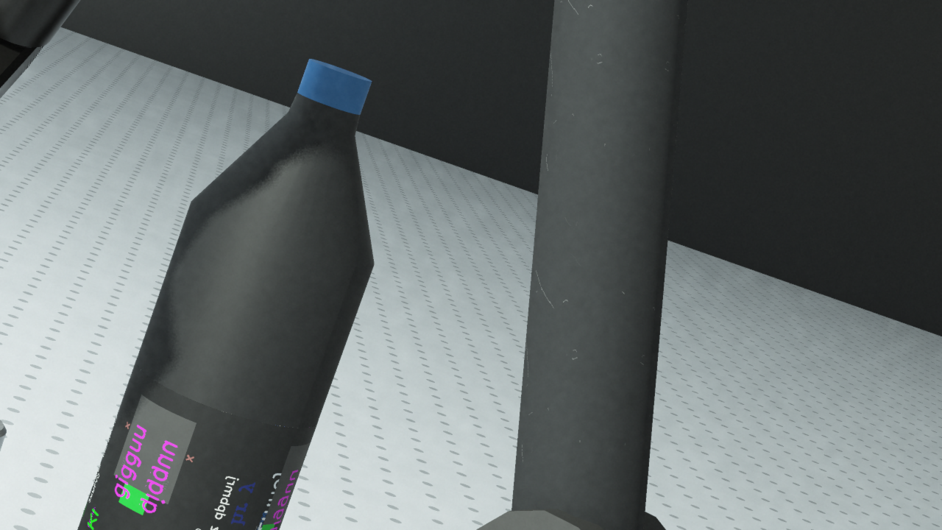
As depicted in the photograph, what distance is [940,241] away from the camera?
14.718 feet

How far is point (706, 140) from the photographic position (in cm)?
440.5

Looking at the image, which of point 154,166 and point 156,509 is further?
point 154,166

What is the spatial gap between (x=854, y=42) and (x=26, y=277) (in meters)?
2.861

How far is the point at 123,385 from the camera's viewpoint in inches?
62.30

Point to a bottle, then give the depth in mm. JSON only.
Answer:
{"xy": [246, 329], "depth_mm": 932}

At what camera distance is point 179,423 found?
3.083 feet

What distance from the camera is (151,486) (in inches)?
37.18

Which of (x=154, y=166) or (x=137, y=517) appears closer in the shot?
(x=137, y=517)

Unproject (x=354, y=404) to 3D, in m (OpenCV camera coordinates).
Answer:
(-0.099, 0.118, 1.802)

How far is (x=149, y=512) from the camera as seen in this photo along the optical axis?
945mm

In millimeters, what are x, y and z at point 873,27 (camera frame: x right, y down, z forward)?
(830, -490, 4397)

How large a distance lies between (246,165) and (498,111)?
342.2 cm

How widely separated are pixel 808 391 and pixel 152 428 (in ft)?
6.735

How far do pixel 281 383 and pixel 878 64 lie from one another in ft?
11.881

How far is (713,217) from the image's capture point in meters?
4.433

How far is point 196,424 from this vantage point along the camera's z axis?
0.938 m
